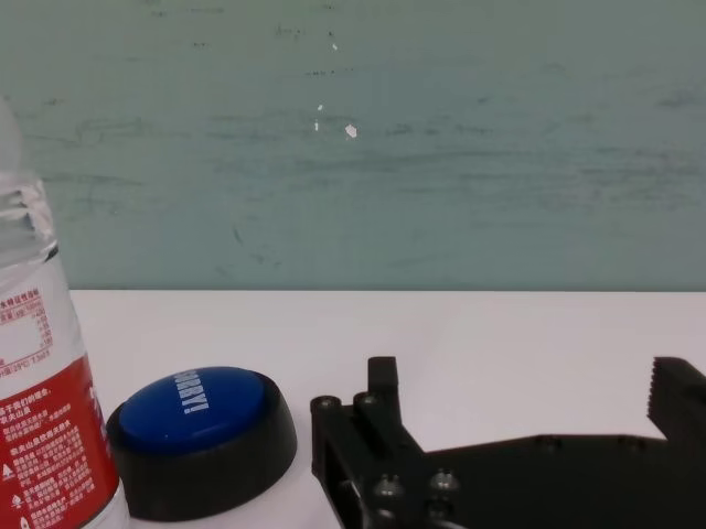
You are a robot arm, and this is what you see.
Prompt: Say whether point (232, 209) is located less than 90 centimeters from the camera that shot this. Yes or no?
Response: Yes.

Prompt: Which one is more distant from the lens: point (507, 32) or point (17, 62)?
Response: point (17, 62)

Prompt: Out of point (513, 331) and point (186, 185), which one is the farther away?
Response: point (186, 185)

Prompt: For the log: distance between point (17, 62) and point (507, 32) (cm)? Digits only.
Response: 38.6

